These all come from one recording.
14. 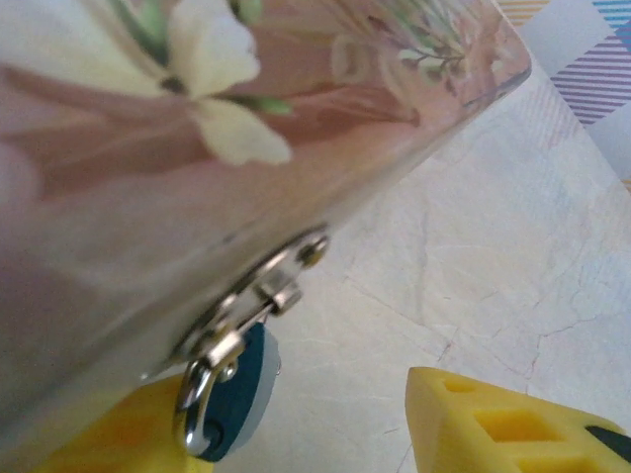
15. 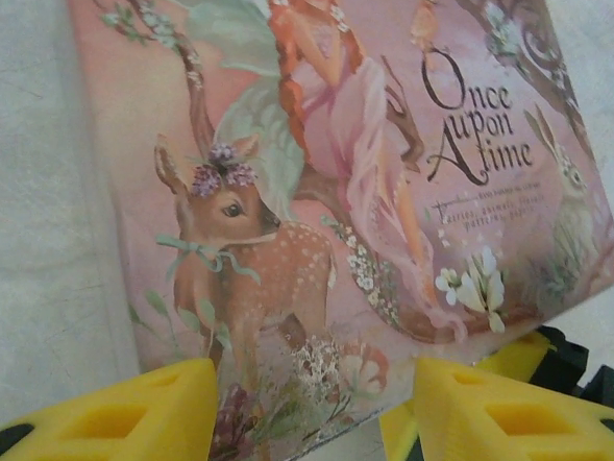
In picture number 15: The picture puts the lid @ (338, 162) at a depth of 12.9 cm.
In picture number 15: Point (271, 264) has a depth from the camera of 11.1 cm.
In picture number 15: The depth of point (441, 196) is 15.1 cm.
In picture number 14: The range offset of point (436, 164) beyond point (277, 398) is 12.1 cm.
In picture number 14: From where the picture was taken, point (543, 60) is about 57.5 cm away.
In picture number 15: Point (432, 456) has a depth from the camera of 8.2 cm.
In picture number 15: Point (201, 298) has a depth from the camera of 10.0 cm.
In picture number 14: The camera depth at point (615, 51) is 52.2 cm.
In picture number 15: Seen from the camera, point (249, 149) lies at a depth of 11.3 cm.
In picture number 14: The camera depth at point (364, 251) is 16.8 cm.
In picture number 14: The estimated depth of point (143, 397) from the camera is 7.4 cm.
